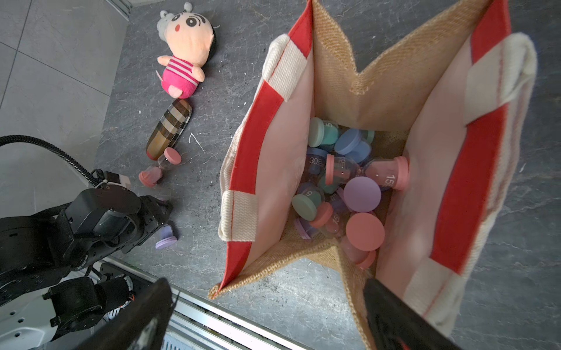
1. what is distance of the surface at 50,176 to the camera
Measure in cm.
roughly 56.1 centimeters
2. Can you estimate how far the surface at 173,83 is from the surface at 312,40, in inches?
roughly 14.6 inches
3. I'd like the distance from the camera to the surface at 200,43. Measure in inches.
roughly 16.7 inches
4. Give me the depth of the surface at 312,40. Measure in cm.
roughly 18.1 centimeters
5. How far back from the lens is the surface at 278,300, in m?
roughly 0.367 meters
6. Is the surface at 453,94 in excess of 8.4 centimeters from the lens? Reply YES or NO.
YES
